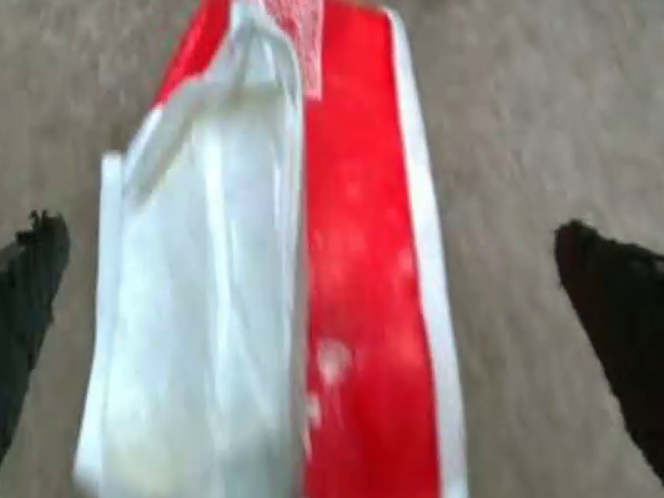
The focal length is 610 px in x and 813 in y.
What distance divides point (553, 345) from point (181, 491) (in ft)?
0.377

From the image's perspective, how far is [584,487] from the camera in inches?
7.06

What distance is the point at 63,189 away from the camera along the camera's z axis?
0.531 feet

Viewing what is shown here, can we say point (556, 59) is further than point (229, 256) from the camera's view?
Yes

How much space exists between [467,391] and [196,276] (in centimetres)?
8.3

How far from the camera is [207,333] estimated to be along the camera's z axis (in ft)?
0.449

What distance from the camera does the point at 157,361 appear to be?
13.9 cm

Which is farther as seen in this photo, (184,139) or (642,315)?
(184,139)

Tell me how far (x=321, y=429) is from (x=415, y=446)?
24 mm

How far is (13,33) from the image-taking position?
16.7 centimetres

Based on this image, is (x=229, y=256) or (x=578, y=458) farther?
(x=578, y=458)

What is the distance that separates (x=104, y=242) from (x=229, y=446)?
0.051 metres

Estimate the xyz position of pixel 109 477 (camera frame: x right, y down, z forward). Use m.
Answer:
(-0.051, 0.039, 0.133)

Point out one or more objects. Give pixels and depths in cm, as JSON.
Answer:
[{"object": "red-white packet", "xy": [292, 352], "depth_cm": 13.6}]

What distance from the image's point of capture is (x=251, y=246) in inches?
5.46

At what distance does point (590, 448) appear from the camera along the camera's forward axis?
0.182 meters

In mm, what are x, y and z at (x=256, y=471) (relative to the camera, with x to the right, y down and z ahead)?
(-17, 36, 131)

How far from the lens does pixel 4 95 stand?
0.163m
